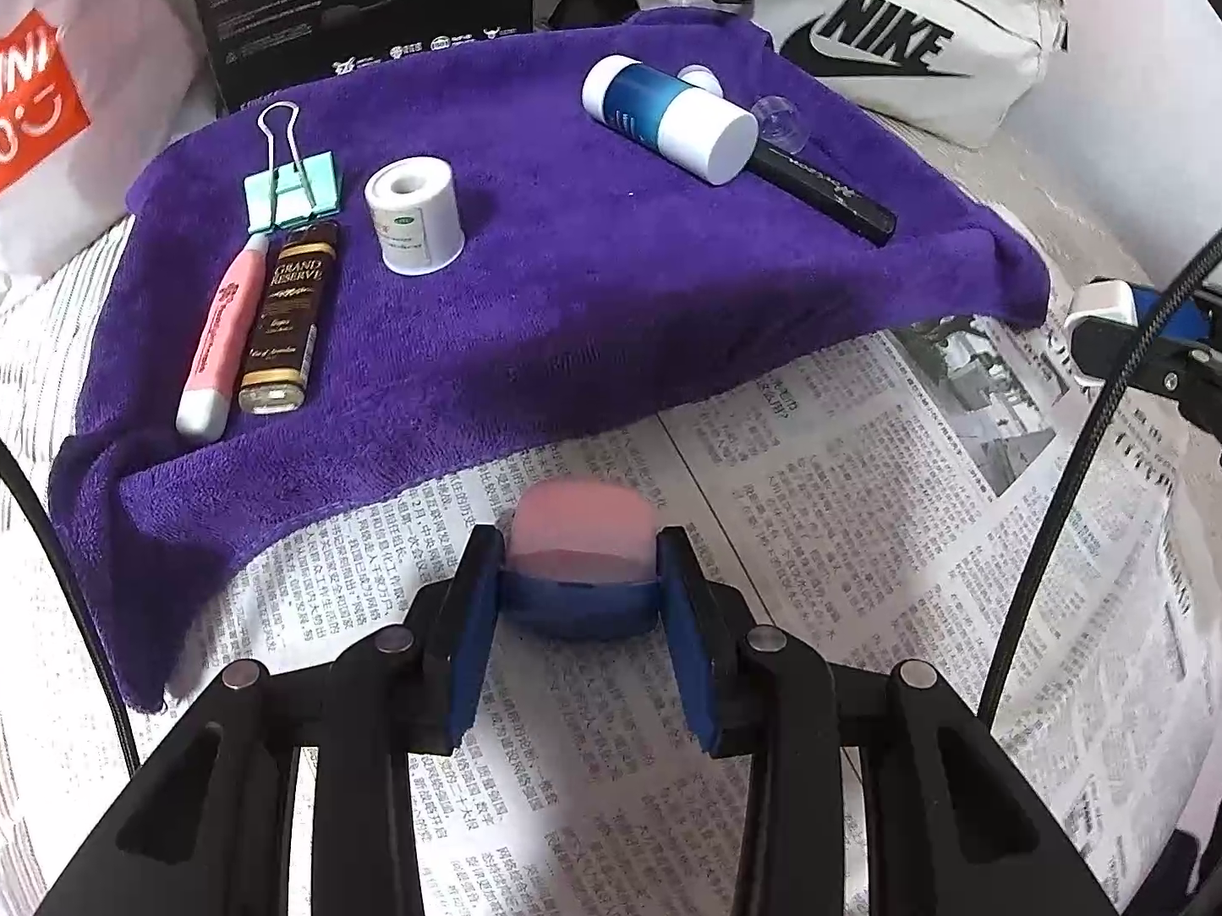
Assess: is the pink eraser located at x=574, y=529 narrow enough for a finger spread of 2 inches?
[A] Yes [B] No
[A] Yes
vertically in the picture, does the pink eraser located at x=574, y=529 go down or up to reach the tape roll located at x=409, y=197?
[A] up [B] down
[A] up
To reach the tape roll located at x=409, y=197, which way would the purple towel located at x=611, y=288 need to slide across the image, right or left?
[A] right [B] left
[B] left
